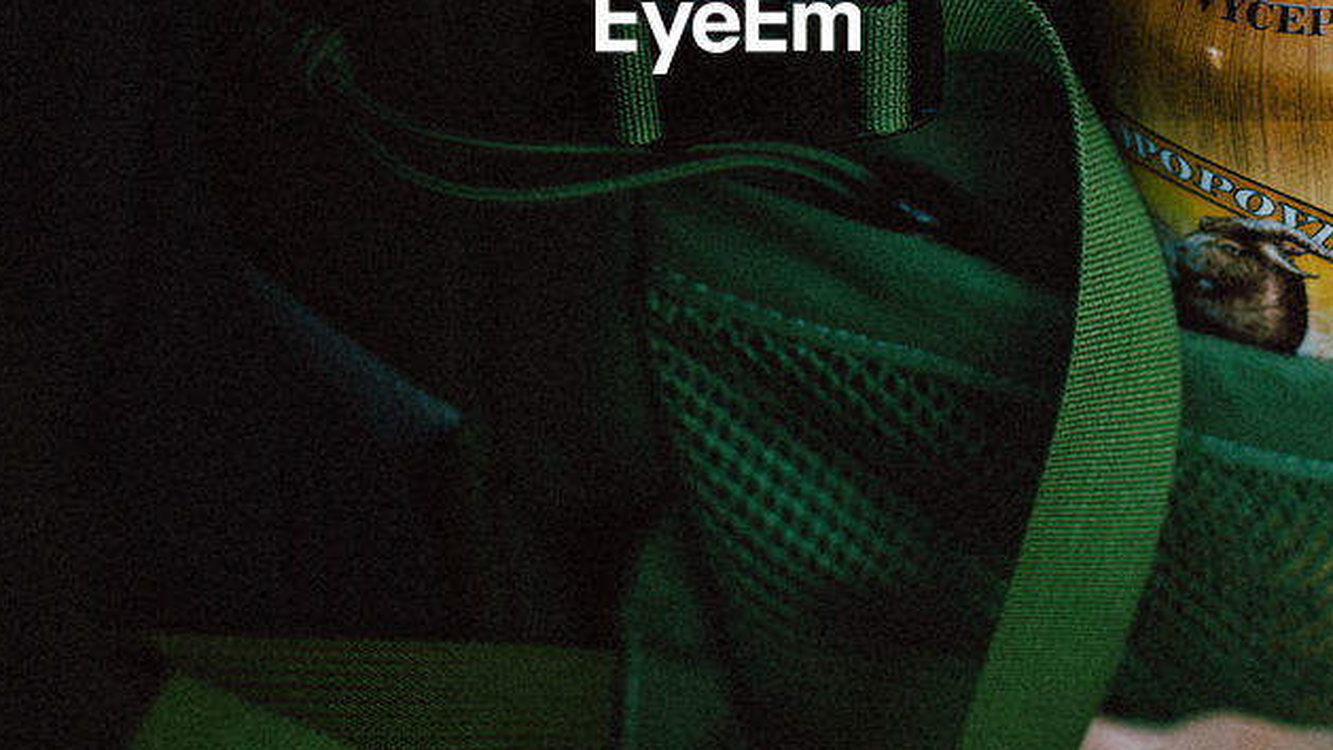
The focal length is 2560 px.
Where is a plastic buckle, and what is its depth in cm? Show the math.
Pixel: (810, 60)
Endpoints: (655, 102), (944, 24)
Size in pixels = sqrt((944 - 655)^2 + (102 - 24)^2) = 299 px
Real size ≈ 3.8 cm
Depth = focal length * real size / size in pixels = 2560 * 3.8 / 299 = 32.5 cm
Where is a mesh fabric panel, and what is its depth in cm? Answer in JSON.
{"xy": [937, 528], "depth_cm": 38.1}
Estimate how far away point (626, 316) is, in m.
0.371
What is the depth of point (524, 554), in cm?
40.7
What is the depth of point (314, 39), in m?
0.347
